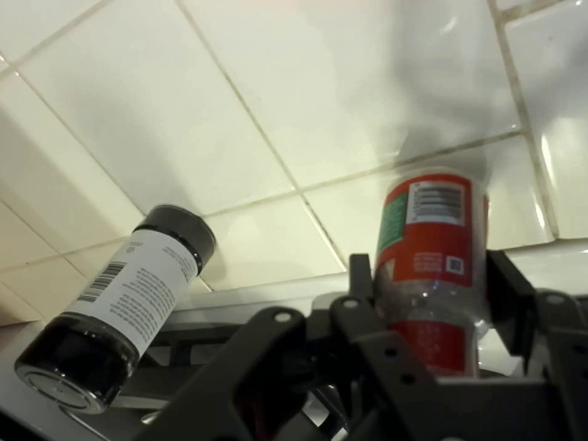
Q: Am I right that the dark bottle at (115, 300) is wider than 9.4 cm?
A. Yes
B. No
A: B
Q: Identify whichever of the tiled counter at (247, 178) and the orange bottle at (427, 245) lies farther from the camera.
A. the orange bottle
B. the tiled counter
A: B
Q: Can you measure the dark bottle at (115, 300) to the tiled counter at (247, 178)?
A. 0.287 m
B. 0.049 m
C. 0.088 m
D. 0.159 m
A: C
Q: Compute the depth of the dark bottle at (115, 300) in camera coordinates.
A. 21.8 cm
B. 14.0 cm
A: A
